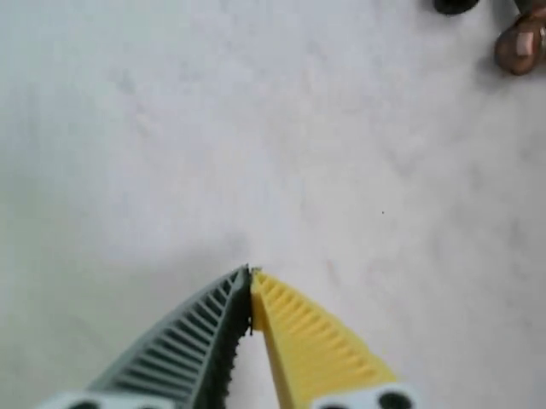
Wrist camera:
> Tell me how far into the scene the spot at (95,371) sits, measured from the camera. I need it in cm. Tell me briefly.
The spot at (95,371) is at a depth of 14.3 cm.
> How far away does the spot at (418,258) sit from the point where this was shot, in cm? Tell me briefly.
The spot at (418,258) is at a depth of 14.6 cm.
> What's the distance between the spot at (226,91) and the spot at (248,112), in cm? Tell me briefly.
The straight-line distance between the spot at (226,91) and the spot at (248,112) is 1.4 cm.
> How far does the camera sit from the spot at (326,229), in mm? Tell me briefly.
The camera is separated from the spot at (326,229) by 150 mm.
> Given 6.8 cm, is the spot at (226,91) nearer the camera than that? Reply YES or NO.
NO
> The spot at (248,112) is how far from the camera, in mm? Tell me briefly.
In this image, the depth of the spot at (248,112) is roughly 165 mm.
